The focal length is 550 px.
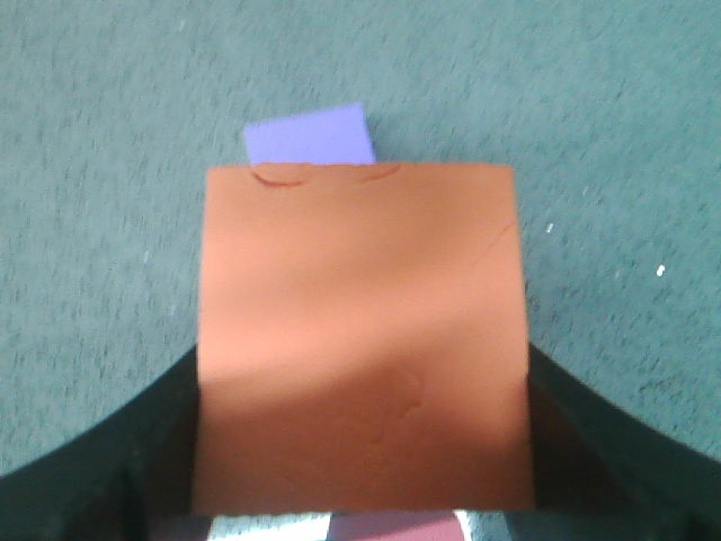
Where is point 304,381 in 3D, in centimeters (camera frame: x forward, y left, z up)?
(8.7, 0.9, -2.1)

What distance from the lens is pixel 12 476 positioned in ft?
0.215

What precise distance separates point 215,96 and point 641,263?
26.7 centimetres

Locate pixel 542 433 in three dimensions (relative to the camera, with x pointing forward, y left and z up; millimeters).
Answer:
(74, -24, -25)

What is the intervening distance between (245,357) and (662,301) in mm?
286

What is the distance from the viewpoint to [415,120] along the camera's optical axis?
33.4 cm

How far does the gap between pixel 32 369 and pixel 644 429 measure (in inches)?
12.59

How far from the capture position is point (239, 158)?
331 mm

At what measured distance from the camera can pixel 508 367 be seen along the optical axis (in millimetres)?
90

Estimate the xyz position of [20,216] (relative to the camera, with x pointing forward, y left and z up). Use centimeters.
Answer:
(32.6, 19.8, 1.8)

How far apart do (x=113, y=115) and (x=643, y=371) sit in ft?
1.106

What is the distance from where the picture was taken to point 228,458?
3.14 inches

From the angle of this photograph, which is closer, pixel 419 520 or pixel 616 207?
pixel 419 520

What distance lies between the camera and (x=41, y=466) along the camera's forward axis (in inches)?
2.67

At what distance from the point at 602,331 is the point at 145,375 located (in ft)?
0.816

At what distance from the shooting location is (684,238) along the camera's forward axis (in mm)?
315

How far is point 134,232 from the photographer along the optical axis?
32.2cm

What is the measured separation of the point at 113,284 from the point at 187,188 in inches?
2.68

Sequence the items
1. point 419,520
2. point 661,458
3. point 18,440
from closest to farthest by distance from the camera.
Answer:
point 661,458, point 419,520, point 18,440

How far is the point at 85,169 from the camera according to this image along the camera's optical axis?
0.332m

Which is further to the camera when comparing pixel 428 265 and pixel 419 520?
pixel 419 520

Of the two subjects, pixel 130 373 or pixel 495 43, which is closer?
pixel 130 373

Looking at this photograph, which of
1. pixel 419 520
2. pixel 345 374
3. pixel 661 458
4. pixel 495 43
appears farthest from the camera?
pixel 495 43
